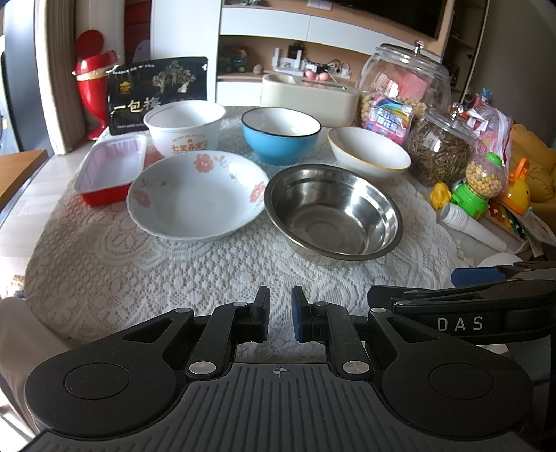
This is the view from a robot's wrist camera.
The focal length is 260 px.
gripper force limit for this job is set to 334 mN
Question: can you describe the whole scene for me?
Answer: a bunch of bowls in white, blue, yellow and dark grey sit on a speckled grey and white surface, with clear jars of small pieces off to the right. parts of a black gripper fill the bottom of the view. behind the bowls there's a black patterned item, a red object and some shelving.

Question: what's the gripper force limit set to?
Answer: it's set to 334 mN.

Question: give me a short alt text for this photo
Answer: assorted bowls and jars on a speckled table, seen from above a black gripper.

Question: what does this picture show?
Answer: a black gripper reaches over a speckled surface with several bowls, a few jars and some other household items on it.

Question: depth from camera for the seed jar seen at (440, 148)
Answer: The camera is 41.6 cm from the seed jar seen at (440, 148).

